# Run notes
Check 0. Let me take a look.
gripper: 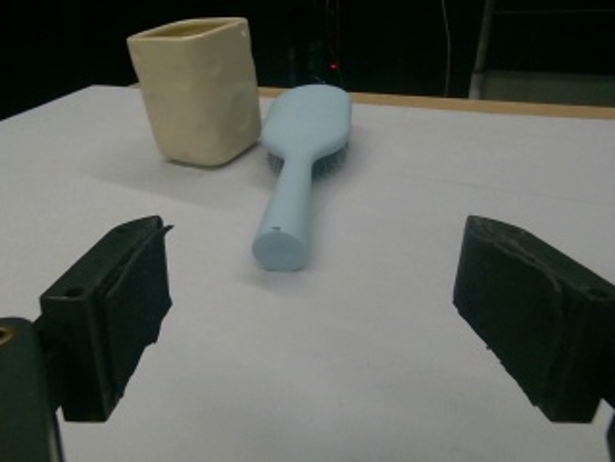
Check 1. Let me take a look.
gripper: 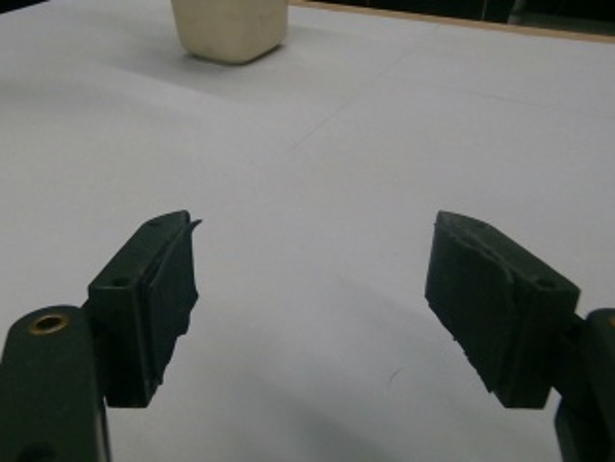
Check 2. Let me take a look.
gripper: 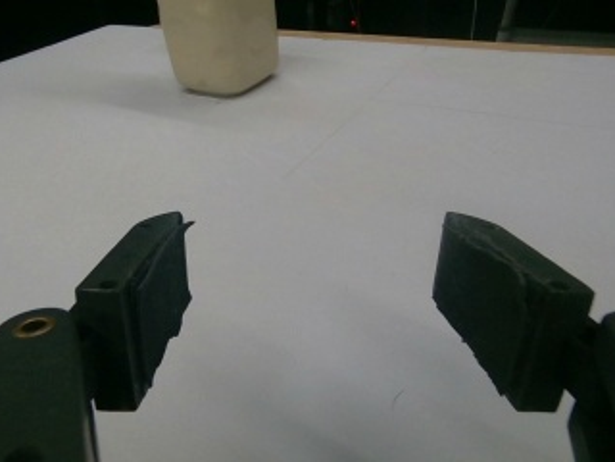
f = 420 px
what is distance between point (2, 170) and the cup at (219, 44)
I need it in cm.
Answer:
18.6
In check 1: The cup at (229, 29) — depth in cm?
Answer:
32.4
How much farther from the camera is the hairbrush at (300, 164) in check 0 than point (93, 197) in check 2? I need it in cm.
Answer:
3.9
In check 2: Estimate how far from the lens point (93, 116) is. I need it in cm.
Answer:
34.9
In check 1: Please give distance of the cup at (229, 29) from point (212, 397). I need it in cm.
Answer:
28.7
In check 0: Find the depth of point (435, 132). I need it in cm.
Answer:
38.5
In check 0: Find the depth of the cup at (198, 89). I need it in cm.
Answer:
31.0
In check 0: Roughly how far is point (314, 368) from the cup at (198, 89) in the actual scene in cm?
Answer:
22.6
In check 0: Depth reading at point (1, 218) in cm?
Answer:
31.2
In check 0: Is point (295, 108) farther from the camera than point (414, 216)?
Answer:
Yes
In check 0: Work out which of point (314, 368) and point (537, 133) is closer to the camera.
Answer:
point (314, 368)
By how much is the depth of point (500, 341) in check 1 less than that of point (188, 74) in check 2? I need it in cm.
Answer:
27.5
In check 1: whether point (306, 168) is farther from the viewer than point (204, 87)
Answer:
No
